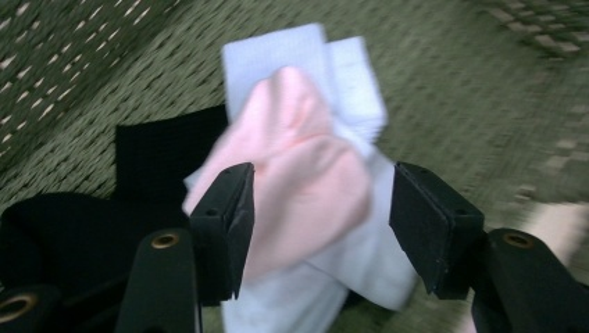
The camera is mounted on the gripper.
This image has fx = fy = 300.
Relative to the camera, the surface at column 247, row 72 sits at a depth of 20.1 cm.
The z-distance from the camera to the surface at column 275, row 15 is 22.4 cm.
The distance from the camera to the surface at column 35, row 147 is 19.6 cm.
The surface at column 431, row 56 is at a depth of 22.5 cm.
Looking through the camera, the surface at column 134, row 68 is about 20.9 cm away.
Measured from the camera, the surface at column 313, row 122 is 15.2 cm away.
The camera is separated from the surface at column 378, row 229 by 18.4 cm.
